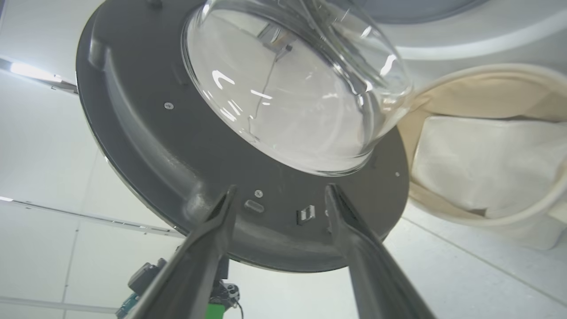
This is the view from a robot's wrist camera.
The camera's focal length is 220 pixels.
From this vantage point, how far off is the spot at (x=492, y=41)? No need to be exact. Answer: About 28 centimeters.
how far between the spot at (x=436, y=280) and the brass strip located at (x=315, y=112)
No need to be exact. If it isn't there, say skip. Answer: skip
